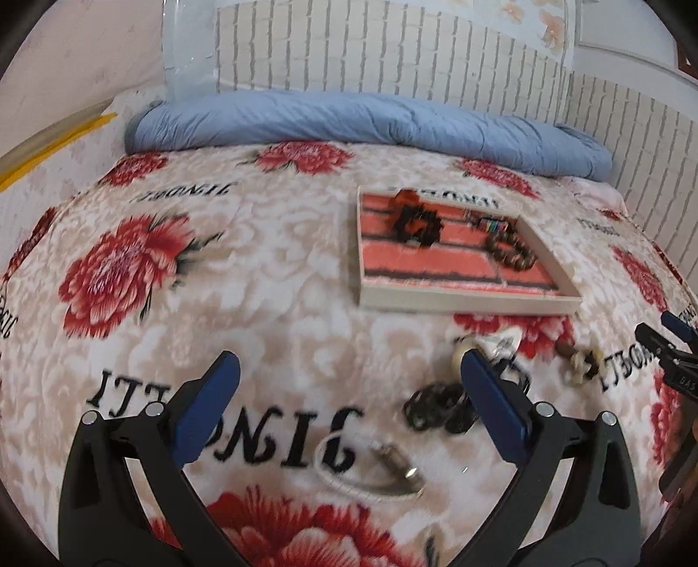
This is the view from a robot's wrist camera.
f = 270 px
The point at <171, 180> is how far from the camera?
51.9 centimeters
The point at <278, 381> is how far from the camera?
21.3 centimeters
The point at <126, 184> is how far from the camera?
51.8 centimeters
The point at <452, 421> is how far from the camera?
18.2 centimeters
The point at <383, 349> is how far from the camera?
24.9 centimeters
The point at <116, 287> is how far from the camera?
26.1 centimeters
